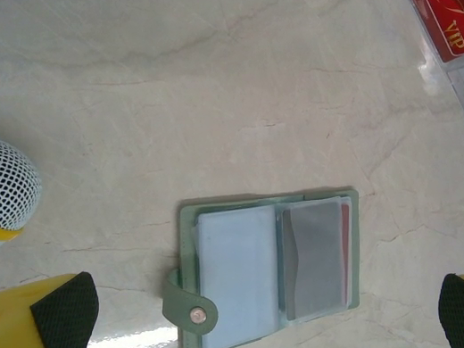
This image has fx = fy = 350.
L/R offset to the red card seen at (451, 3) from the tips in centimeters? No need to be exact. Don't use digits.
Right by eighteen centimetres

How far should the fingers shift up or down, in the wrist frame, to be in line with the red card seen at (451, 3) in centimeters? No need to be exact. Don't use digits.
Up by six centimetres

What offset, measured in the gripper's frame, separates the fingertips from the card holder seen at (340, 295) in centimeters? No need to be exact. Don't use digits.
Right by six centimetres, then down by fifteen centimetres, then forward by fourteen centimetres

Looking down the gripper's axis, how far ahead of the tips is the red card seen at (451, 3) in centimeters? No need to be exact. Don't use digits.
Twenty-nine centimetres

